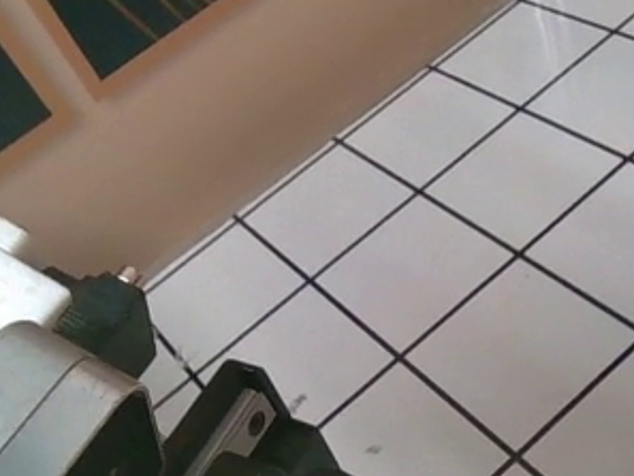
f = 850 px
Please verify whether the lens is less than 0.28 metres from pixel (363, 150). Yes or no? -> no
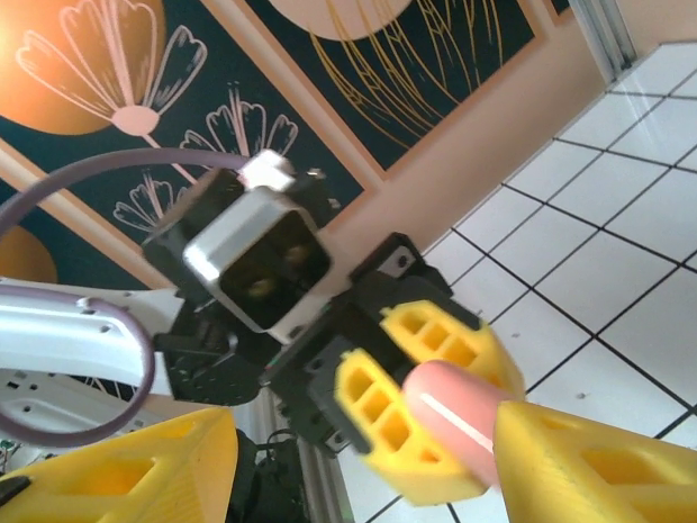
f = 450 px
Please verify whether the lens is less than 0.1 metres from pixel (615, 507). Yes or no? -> yes
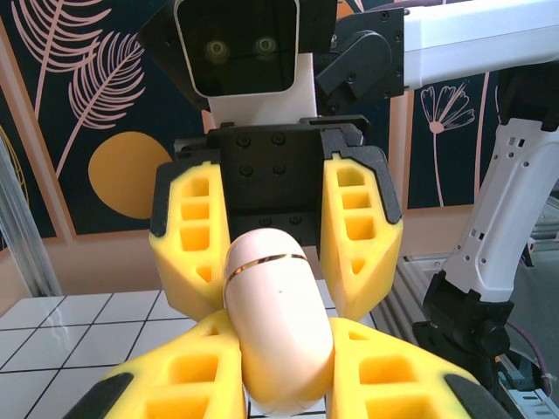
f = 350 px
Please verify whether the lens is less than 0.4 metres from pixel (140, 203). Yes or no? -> no
